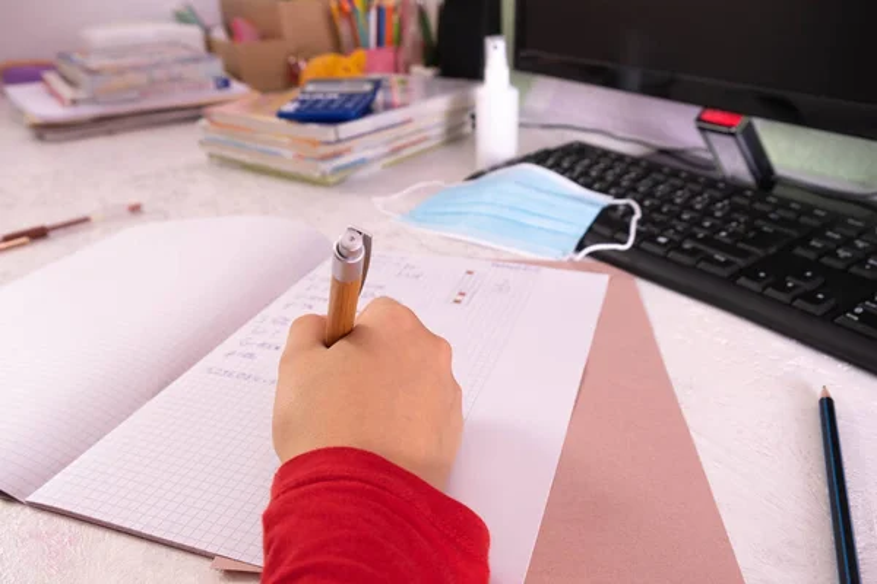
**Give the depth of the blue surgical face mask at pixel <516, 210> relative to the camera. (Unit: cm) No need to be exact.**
77

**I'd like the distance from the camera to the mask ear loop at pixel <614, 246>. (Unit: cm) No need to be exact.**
70

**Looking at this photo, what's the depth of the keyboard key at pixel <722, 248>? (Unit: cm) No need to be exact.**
67

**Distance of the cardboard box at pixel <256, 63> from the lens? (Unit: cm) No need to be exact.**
119

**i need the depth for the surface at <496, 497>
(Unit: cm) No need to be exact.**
53

